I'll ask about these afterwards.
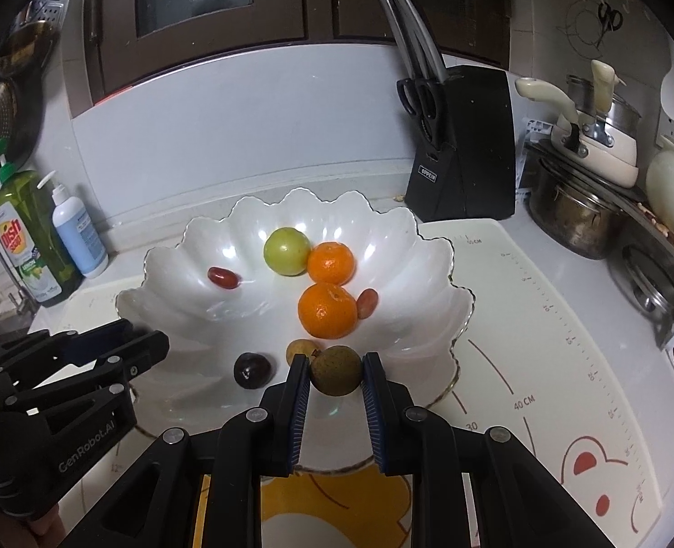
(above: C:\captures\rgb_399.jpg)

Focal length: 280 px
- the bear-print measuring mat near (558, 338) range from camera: 22cm.
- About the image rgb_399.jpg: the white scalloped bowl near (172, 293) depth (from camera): 24cm.
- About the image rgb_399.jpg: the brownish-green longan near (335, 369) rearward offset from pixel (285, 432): 4cm.
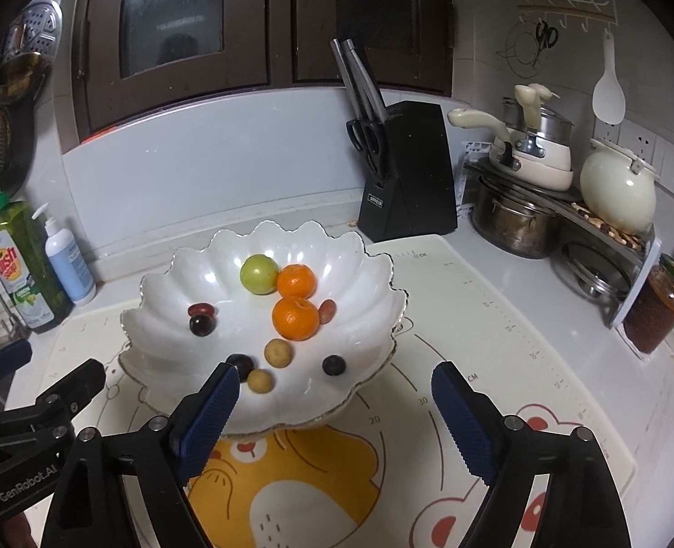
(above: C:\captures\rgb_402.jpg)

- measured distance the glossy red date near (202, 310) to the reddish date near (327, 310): 14cm.
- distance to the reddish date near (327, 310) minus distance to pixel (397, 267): -10cm.
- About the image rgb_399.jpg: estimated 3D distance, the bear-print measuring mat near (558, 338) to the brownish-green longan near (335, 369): 26cm.
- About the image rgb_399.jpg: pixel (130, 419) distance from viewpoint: 8cm.
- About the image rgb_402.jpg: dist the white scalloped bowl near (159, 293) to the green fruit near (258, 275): 12cm.
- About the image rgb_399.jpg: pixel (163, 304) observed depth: 23cm.
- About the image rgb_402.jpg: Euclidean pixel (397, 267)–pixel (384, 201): 10cm.
